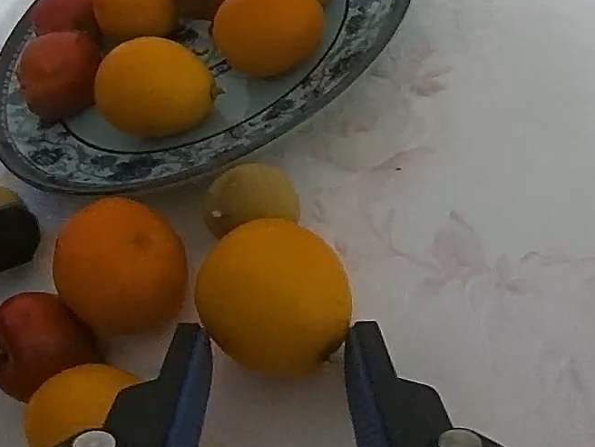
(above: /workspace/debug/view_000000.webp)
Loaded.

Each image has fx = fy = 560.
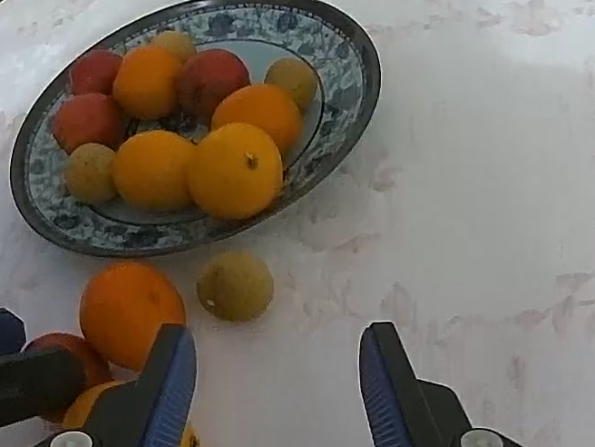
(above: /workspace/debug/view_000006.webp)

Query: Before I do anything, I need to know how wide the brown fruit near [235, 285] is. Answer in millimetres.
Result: 24 mm
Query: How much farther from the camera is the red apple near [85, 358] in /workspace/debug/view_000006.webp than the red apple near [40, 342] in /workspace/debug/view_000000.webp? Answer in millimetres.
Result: 36 mm
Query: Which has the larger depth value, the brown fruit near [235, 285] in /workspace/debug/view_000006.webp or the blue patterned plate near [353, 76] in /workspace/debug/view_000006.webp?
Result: the blue patterned plate
